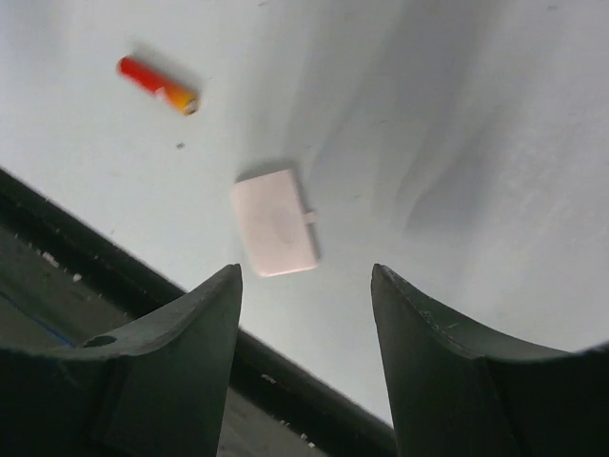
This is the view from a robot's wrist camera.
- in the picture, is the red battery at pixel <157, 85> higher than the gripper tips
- Yes.
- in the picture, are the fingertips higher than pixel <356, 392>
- Yes.
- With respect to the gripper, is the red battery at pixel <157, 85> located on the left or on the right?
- Hmm, left.
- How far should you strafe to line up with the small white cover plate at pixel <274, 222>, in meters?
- Just about 0.015m left.
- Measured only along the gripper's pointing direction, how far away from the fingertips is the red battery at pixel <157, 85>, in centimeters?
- About 8.2cm, forward only.
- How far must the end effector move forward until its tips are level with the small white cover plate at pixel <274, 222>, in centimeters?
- 3.7cm more.
